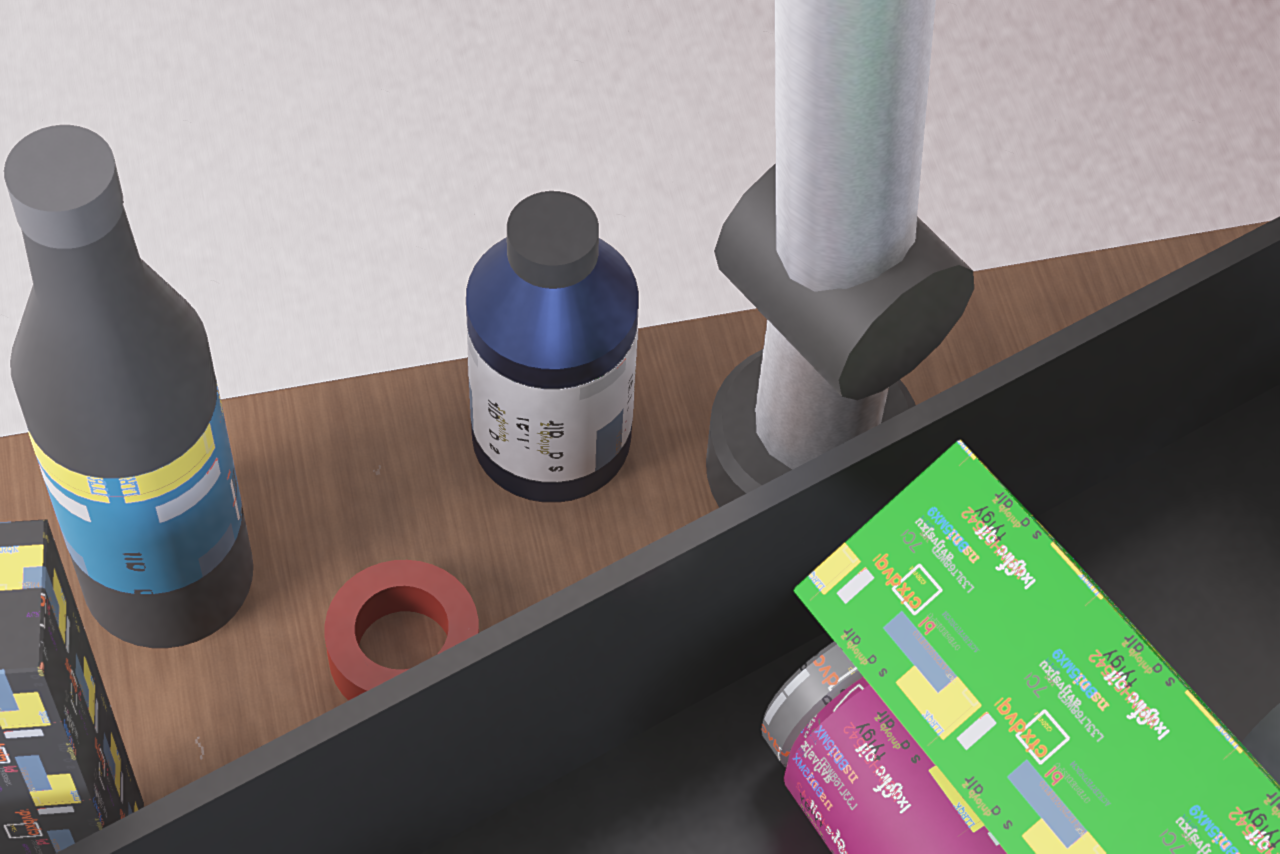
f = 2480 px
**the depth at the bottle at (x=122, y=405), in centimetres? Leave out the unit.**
73.5

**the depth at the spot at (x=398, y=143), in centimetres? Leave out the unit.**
193.0

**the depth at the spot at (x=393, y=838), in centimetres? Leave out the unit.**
79.6

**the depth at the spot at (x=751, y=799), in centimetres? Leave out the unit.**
83.3

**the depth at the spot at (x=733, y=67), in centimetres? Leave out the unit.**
198.2

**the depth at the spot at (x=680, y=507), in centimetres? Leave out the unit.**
89.5

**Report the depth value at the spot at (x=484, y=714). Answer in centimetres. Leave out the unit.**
75.9

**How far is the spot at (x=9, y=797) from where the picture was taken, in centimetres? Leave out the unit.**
70.6

